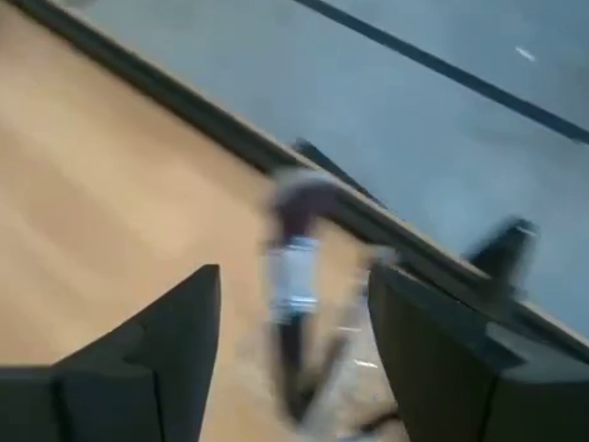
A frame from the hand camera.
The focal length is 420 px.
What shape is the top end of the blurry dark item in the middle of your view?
Curved, like a hook
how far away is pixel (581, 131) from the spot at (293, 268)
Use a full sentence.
Measured in 3D, the distance from the spot at (293, 268) to pixel (581, 131) is 1.83 metres.
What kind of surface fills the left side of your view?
It is a flat, light tan surface that looks like wood.
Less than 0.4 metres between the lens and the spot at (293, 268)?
Yes.
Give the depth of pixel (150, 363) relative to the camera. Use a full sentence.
The estimated depth of pixel (150, 363) from the camera is 0.06 metres.
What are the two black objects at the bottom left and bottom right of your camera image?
Your gripper's fingers
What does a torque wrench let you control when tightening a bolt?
How much turning force is applied
